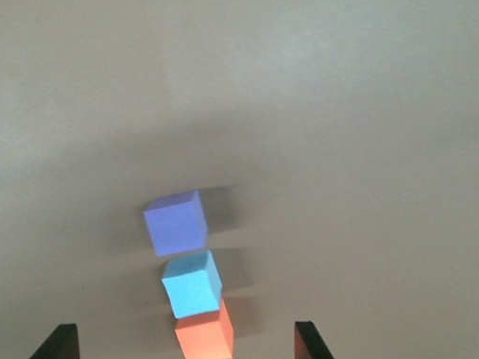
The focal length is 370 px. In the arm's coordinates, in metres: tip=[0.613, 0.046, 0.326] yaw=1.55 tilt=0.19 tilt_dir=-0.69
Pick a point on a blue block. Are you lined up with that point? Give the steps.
Blue block: at (191, 278)
Where the gripper would land: (229, 175)
Offset right in the picture ≈ -0.045 m
Offset up in the picture ≈ -0.119 m
Picture right, in the arm's axes = (cos(yaw), sin(yaw)) = (cos(1.55), sin(1.55)) = (0.021, 1.000)
Picture up, in the arm's axes = (-sin(yaw), cos(yaw)) = (-1.000, 0.021)
Move = offset right × picture right + offset up × picture up = -0.045 × (0.021, 1.000) + (-0.119) × (-1.000, 0.021) = (0.118, -0.047) m
Target = tip + move = (0.613, 0.046) + (0.118, -0.047) = (0.731, -0.001) m
Length of the move = √(0.118² + (-0.047)²) = 0.127 m
Lined up (within 0.02 m)? 0.127 ≥ 0.02, so no
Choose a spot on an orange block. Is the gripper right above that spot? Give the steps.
Orange block: at (205, 334)
Where the gripper would land: (229, 175)
Offset right in the picture ≈ -0.029 m
Offset up in the picture ≈ -0.204 m
Picture right, in the arm's axes = (cos(yaw), sin(yaw)) = (cos(1.55), sin(1.55)) = (0.021, 1.000)
Picture up, in the arm's axes = (-sin(yaw), cos(yaw)) = (-1.000, 0.021)
Move = offset right × picture right + offset up × picture up = -0.029 × (0.021, 1.000) + (-0.204) × (-1.000, 0.021) = (0.203, -0.033) m
Target = tip + move = (0.613, 0.046) + (0.203, -0.033) = (0.816, 0.013) m
Length of the move = √(0.203² + (-0.033)²) = 0.206 m
Lined up (within 0.02 m)? 0.206 ≥ 0.02, so no
